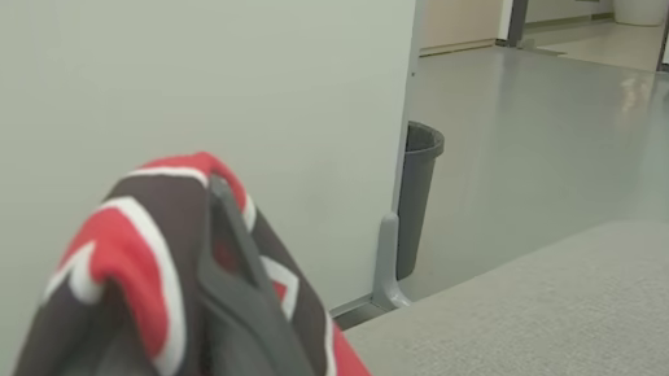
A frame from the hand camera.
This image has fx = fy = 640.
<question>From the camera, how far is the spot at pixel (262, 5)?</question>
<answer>It's roughly 0.890 m from the lens.</answer>
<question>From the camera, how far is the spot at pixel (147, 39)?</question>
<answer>It's roughly 0.767 m from the lens.</answer>
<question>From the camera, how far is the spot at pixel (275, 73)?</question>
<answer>It's roughly 0.950 m from the lens.</answer>
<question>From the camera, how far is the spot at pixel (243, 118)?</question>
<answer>It's roughly 0.930 m from the lens.</answer>
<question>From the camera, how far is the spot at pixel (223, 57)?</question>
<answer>It's roughly 0.869 m from the lens.</answer>
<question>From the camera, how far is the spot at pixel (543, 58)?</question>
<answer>It's roughly 4.080 m from the lens.</answer>
